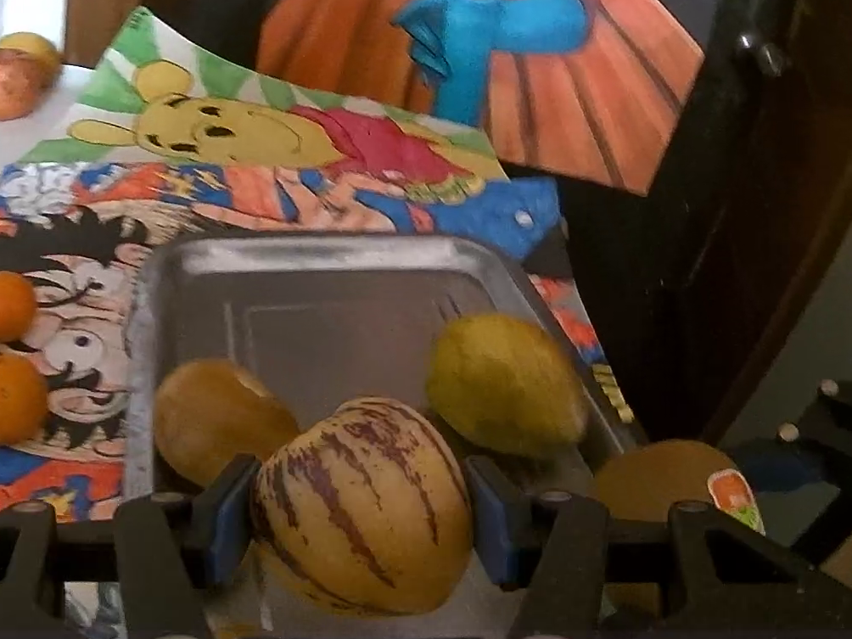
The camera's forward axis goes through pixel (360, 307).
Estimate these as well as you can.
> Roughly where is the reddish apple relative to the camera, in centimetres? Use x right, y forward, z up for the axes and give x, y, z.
(-28.1, 42.1, 18.4)
